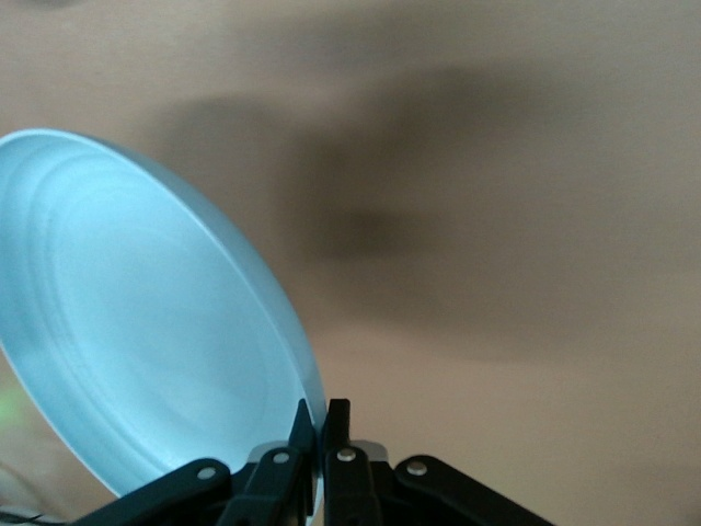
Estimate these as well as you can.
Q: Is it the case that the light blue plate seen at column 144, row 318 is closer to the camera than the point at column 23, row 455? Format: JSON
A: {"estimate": true}
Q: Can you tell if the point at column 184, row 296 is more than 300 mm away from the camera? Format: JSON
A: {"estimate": false}
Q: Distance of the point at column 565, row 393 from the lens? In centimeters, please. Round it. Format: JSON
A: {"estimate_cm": 32}
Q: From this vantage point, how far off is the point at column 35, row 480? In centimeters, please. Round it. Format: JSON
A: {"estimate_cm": 70}
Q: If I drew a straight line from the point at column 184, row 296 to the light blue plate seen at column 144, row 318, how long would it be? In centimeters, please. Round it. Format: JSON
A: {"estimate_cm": 3}
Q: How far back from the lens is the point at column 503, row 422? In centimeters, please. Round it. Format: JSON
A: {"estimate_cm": 35}
